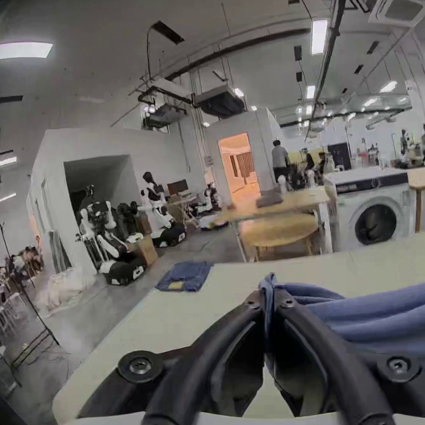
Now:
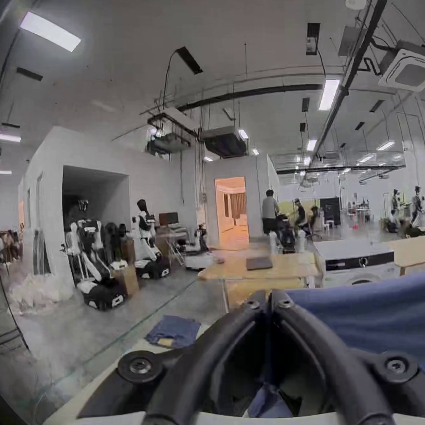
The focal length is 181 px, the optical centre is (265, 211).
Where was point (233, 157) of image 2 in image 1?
[232, 116]
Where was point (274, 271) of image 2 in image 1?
[284, 204]
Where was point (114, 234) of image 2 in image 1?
[127, 213]
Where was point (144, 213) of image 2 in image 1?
[152, 184]
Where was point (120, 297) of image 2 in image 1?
[140, 268]
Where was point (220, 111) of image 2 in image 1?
[211, 74]
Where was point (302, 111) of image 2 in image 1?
[295, 60]
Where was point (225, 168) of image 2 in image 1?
[226, 127]
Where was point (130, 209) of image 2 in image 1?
[138, 186]
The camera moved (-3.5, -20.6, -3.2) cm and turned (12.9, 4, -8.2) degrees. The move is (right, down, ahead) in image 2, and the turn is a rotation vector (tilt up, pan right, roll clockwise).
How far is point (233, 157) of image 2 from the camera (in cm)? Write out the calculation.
Same point in image 1: (232, 116)
Lens distortion: too large to triangulate
Estimated depth ≈ 634.0 cm
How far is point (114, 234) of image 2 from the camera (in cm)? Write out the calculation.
Same point in image 1: (127, 213)
Lens distortion: too large to triangulate
Estimated depth ≈ 327.5 cm
